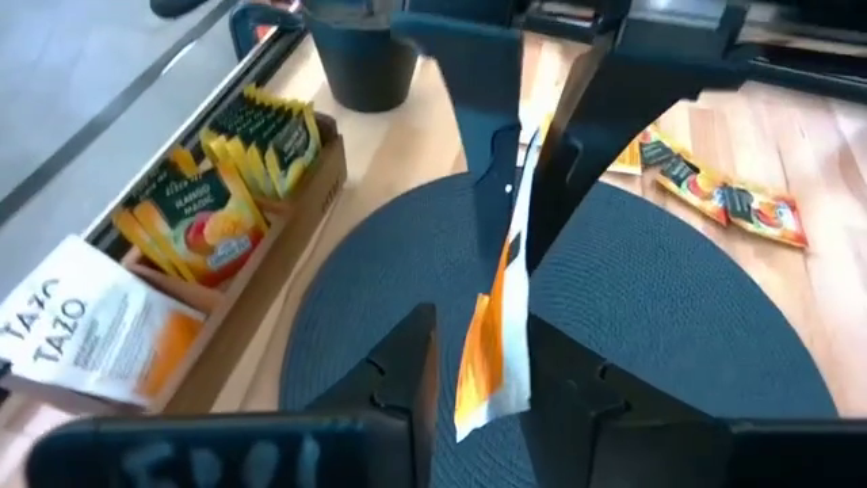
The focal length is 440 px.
In this photo, which way should my eyes move to go from the orange-and-white paper tea sachet seen at (492, 397) to the orange-backed sachet seen at (763, 209), right or left? Return JSON. -> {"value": "right"}
To close the gap between the orange-and-white paper tea sachet seen at (492, 397) and the orange-backed sachet seen at (763, 209) by moving only the orange-backed sachet seen at (763, 209), which way should the arm slide it in the image, right or left? Return JSON. -> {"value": "left"}
